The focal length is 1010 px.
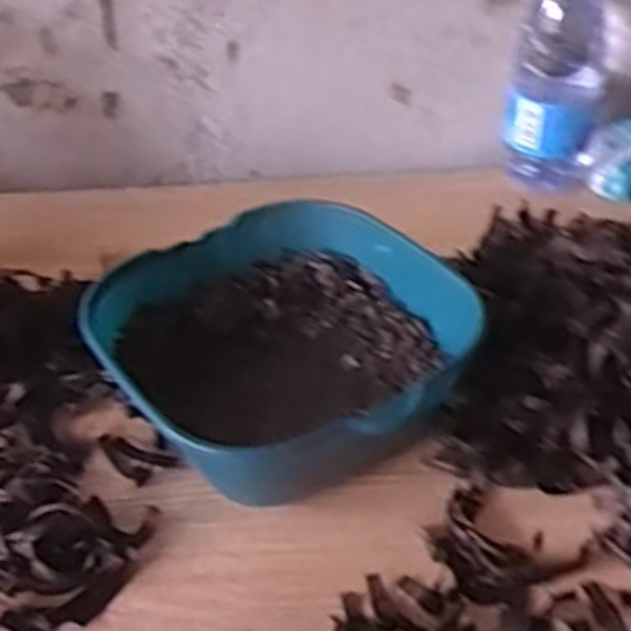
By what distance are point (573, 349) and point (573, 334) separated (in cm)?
1.0

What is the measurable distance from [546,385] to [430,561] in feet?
0.443

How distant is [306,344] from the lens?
25.92 inches

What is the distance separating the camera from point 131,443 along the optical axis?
628mm

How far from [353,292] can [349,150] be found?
26.5 centimetres

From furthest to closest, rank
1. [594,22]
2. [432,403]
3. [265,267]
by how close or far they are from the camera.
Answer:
1. [594,22]
2. [265,267]
3. [432,403]

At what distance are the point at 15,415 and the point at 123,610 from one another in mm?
170

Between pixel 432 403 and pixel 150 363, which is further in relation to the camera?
pixel 150 363

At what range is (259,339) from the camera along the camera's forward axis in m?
0.653

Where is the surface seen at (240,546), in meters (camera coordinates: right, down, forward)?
(-0.043, 0.132, 0.572)

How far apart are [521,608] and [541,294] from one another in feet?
0.720

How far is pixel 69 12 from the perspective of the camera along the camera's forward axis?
0.807 metres

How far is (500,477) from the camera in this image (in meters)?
0.593

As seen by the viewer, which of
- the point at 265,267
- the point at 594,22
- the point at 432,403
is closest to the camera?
the point at 432,403

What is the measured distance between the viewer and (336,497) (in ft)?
1.940

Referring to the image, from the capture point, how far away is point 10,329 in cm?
67.0

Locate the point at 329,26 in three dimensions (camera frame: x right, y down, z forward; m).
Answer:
(0.011, -0.236, 0.829)

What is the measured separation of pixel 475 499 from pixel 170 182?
1.461ft

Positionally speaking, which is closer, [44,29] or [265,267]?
[265,267]

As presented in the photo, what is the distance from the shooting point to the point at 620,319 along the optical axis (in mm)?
621

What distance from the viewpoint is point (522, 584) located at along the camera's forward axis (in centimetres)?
53.4

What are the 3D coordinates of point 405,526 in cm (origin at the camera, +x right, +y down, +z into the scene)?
(5.1, 11.9, 57.1)

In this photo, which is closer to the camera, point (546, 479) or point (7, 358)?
point (546, 479)
